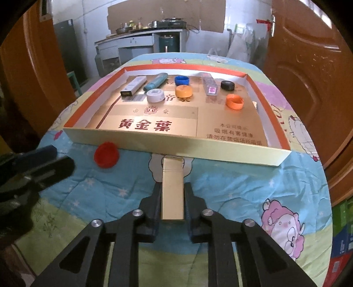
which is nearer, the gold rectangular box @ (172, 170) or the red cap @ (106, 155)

the gold rectangular box

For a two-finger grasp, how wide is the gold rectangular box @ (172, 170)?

18 mm

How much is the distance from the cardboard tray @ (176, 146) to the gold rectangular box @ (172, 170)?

28 mm

